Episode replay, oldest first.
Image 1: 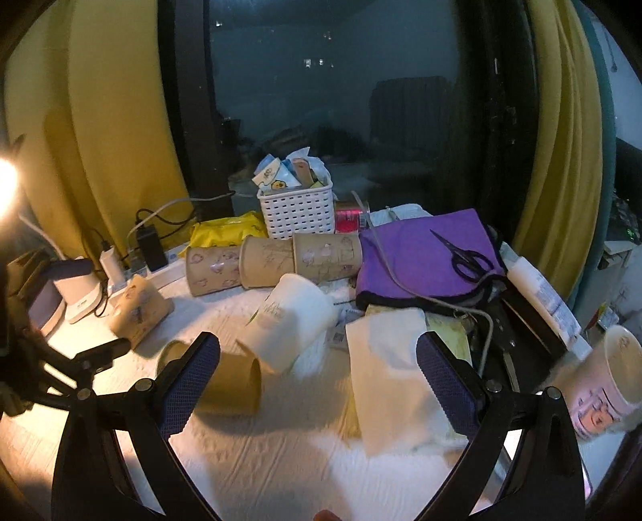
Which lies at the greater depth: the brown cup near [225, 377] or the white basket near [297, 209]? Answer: The white basket
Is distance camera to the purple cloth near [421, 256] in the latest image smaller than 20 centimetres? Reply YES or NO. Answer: NO
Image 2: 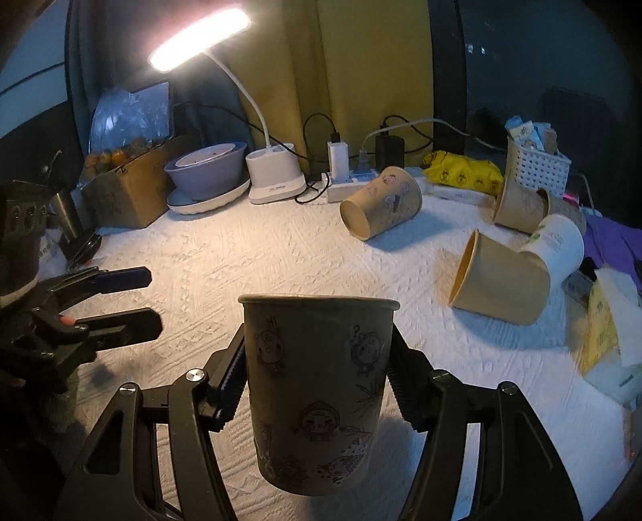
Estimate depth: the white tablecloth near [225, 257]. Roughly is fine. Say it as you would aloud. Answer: Twenty-nine centimetres
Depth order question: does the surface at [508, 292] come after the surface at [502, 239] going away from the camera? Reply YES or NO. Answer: NO
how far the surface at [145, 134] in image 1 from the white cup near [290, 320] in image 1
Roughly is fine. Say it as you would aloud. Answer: Thirty-four centimetres
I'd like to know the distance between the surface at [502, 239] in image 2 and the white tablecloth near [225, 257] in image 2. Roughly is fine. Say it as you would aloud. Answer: Thirty-six centimetres
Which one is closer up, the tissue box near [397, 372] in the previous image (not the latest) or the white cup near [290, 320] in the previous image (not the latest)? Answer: The tissue box
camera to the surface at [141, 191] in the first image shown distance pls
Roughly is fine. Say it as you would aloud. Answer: Thirty-one centimetres
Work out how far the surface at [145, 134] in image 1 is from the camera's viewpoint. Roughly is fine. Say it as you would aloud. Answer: Twenty-six centimetres
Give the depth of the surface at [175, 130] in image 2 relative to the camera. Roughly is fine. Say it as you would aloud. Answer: Forty-three centimetres
